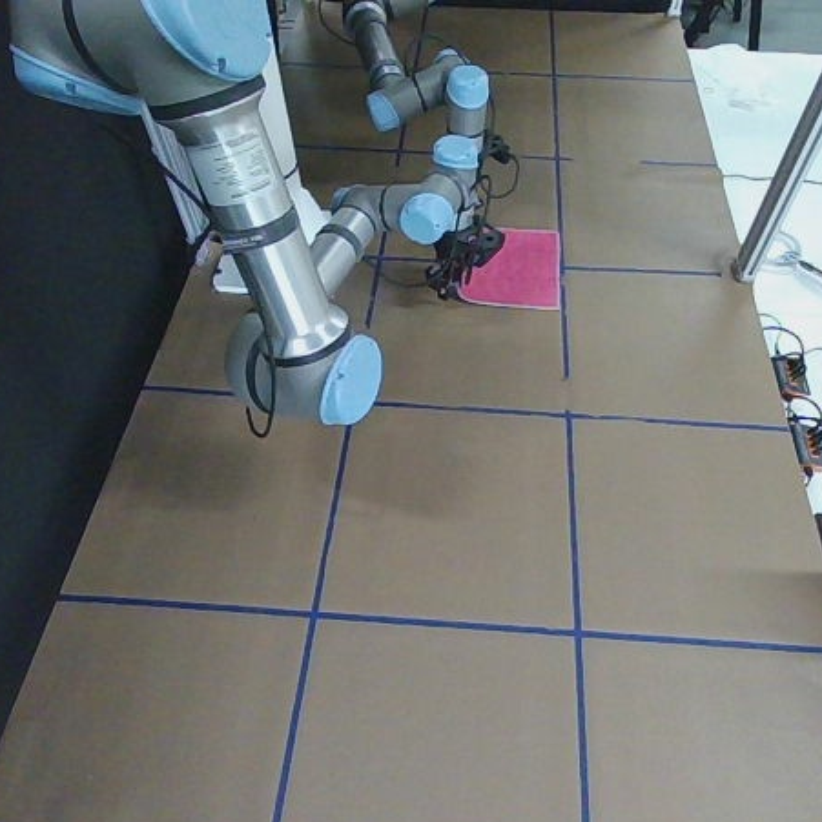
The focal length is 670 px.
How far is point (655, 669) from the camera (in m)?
0.978
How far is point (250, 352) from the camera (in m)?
0.877
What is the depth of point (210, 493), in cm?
114.5
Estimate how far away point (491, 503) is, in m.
1.129
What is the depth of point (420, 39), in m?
2.063
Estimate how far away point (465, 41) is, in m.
2.048
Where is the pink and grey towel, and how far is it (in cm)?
(524, 270), 144.8 cm
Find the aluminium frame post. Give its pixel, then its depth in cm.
(779, 199), 126.3 cm
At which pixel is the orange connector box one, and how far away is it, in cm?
(791, 372), 137.1 cm
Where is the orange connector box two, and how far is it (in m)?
(808, 432), 1.292 m
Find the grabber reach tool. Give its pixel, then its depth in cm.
(782, 250), 163.1 cm
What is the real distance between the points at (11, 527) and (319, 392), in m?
0.617
